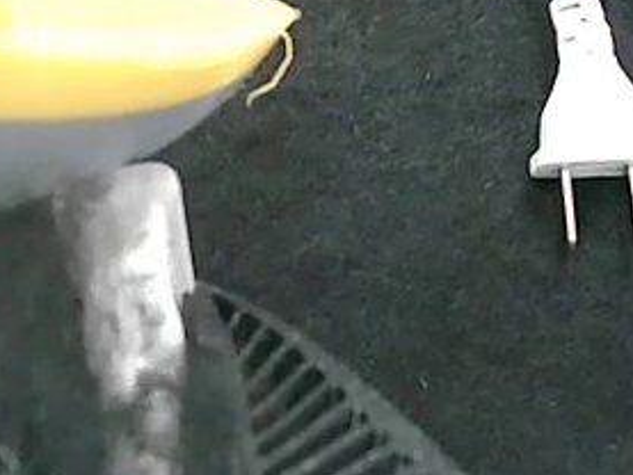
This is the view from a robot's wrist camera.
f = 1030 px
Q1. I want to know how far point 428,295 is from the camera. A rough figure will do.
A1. 8 inches

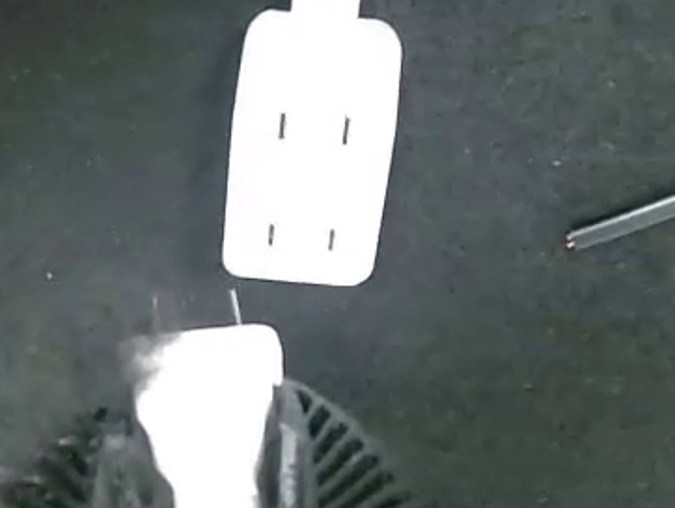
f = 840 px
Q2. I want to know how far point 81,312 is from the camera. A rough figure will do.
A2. 7 inches

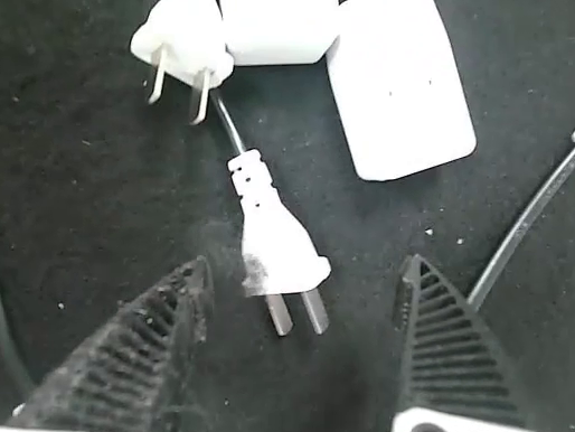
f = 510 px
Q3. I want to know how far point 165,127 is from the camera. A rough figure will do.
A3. 6 inches

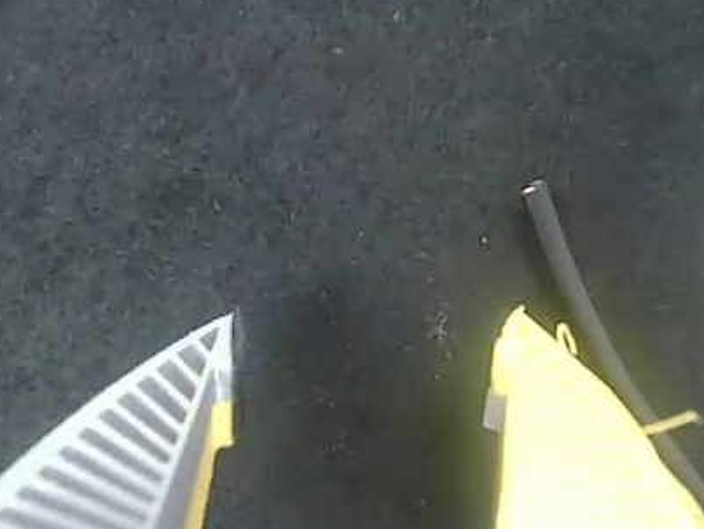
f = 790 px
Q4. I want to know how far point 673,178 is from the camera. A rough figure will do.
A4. 6 inches

